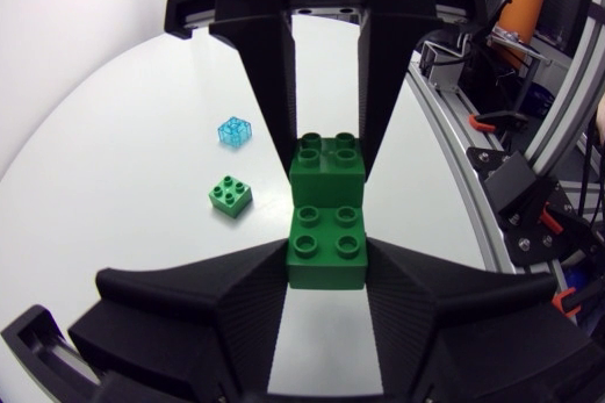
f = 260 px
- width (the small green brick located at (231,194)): 3.6 cm
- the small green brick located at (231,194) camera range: 24.3 cm
